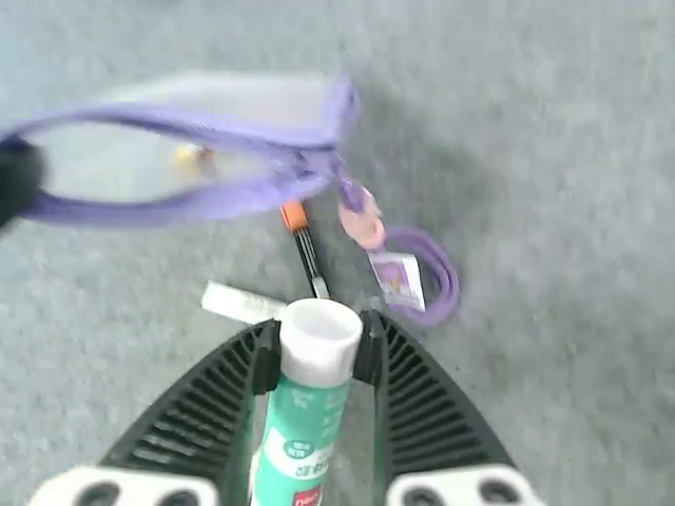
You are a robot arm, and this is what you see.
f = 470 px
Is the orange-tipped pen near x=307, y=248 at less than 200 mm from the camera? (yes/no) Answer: No
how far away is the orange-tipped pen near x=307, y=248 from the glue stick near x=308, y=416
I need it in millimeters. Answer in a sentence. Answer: distance from the glue stick near x=308, y=416 to the orange-tipped pen near x=307, y=248 is roughly 183 mm
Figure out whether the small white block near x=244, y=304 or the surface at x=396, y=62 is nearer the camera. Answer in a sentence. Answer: When the surface at x=396, y=62 and the small white block near x=244, y=304 are compared by distance to the camera, the closer is the small white block near x=244, y=304.
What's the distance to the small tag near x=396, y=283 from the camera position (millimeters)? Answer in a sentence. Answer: The distance from the camera to the small tag near x=396, y=283 is 288 mm.
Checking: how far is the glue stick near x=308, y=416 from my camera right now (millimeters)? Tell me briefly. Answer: The glue stick near x=308, y=416 sits 125 mm from the camera.
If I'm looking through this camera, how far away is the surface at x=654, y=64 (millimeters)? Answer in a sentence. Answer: The camera is separated from the surface at x=654, y=64 by 296 mm.
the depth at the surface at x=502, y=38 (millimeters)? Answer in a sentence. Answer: From the lens, the surface at x=502, y=38 is about 327 mm away.
